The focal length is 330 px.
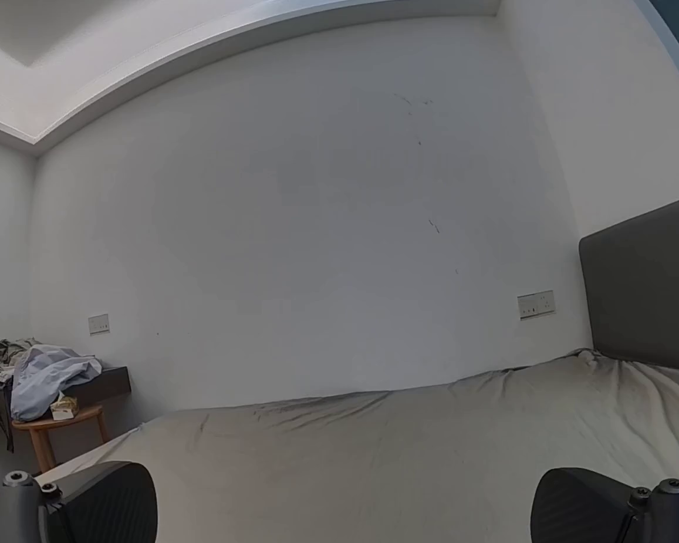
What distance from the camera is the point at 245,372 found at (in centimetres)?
140.0

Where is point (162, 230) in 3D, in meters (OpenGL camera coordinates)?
(-0.889, 0.218, -1.538)

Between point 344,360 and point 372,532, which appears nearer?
point 372,532

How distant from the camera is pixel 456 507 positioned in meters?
0.433

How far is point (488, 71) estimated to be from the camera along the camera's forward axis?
4.623 ft

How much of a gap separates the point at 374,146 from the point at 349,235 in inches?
16.76

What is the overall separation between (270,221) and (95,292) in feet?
3.674

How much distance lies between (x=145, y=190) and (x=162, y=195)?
5.26 inches

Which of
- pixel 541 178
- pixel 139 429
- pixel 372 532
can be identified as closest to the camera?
pixel 372 532

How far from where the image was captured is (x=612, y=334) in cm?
100.2

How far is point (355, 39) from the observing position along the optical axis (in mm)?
1526

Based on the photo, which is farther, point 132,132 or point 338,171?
point 132,132

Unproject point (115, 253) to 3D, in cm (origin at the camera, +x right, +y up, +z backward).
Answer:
(-122.3, 12.0, -157.1)

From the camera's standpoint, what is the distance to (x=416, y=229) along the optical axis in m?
1.369

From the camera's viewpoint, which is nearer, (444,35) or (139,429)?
(139,429)

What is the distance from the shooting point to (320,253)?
4.633 ft

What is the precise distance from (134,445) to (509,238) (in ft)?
5.484

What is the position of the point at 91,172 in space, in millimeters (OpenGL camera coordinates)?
(-1547, 655, -1676)

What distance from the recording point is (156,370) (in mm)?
1463

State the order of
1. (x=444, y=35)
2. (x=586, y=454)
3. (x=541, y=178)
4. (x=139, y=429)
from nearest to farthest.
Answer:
(x=586, y=454), (x=139, y=429), (x=541, y=178), (x=444, y=35)

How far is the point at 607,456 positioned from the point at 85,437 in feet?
5.843

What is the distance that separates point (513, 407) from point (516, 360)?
1.593 ft

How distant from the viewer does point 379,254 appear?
1.378 metres
